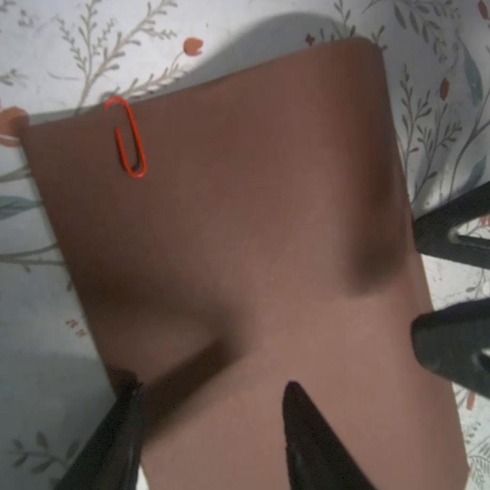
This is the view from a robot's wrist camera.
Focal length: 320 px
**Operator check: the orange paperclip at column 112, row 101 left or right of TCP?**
Looks like left.

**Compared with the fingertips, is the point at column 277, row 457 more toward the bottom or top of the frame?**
The point at column 277, row 457 is nearer the bottom of the frame than the fingertips.

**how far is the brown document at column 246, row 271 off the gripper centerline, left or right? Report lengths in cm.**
1.3 cm right or so.

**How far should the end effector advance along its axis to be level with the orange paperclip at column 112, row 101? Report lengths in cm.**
Roughly 3.5 cm.

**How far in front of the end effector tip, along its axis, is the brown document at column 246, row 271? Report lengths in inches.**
About 1.2 in, forward only.

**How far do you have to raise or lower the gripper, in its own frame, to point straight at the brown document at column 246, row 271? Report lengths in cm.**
It's 2.2 cm up in the gripper's frame.

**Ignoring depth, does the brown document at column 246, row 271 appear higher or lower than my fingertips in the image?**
In the image, the brown document at column 246, row 271 appears higher than the fingertips.

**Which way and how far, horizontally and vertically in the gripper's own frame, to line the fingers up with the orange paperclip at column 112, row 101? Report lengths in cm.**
It's 2.9 cm left and 7.5 cm up.

